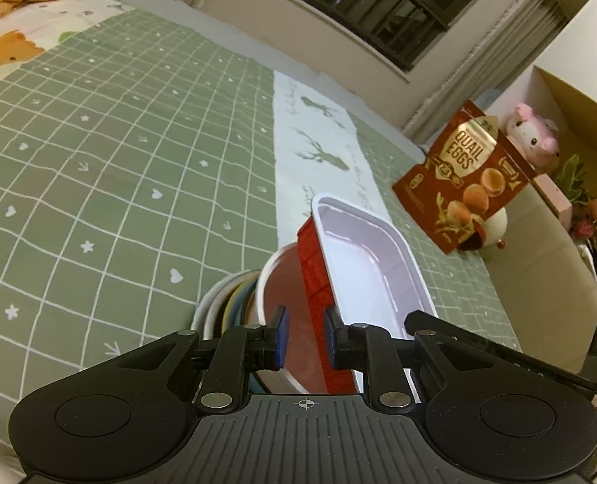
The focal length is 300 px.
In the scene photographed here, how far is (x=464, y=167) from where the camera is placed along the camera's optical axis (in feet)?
2.30

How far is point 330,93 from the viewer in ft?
3.47

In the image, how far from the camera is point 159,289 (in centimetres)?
27.2

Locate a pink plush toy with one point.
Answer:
(533,132)

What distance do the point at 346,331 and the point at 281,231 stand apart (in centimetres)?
33.2

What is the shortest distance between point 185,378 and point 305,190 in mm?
485

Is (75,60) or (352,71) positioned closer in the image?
(75,60)

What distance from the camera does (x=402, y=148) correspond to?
3.923 feet

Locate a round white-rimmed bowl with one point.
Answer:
[280,296]

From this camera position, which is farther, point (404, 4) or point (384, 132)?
point (404, 4)

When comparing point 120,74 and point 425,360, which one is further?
point 120,74

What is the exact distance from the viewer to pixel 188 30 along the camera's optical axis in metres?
0.73

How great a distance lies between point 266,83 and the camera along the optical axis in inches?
30.29

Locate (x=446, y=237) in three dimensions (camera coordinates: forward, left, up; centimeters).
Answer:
(76.5, -40.5, 1.3)

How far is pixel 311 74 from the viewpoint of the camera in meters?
1.11

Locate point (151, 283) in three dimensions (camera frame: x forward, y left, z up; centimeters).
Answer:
(27.1, 14.3, -4.0)

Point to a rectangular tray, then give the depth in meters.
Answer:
(369,280), 0.228 meters

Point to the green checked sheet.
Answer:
[122, 154]

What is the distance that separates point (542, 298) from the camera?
28.04 inches

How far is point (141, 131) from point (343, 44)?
1968 mm

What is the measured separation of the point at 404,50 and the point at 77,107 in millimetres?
2278
